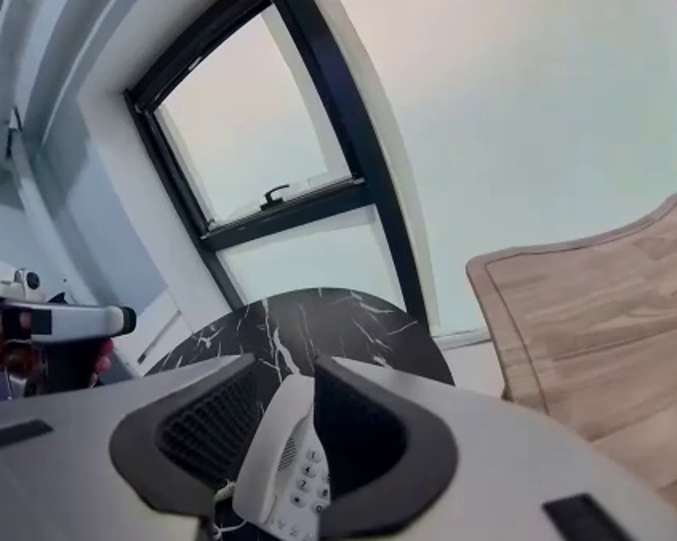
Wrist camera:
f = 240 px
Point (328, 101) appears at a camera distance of 665 millimetres.
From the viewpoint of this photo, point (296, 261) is 1071 millimetres away.
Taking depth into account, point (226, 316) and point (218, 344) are 153 millimetres apart.
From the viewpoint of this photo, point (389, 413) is 70 millimetres away.
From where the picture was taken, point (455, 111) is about 666 millimetres away.
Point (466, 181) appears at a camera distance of 776 millimetres.
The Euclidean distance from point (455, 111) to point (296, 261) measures 839 millimetres.
